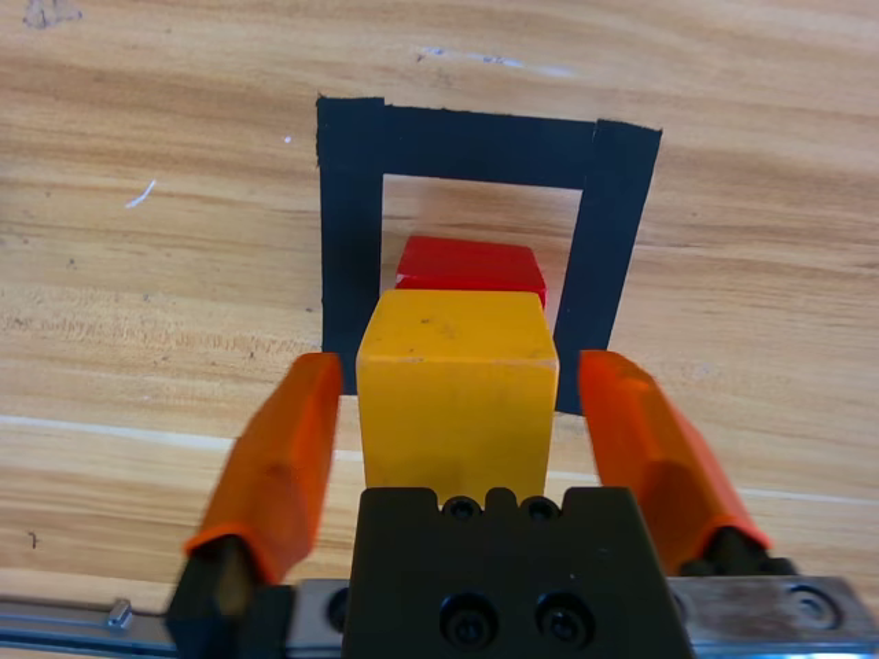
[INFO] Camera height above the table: 172 millimetres
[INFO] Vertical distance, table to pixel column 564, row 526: 115 millimetres
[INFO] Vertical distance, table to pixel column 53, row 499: 0 millimetres
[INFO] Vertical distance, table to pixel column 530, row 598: 126 millimetres
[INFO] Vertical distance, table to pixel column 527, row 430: 75 millimetres
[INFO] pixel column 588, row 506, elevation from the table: 111 millimetres
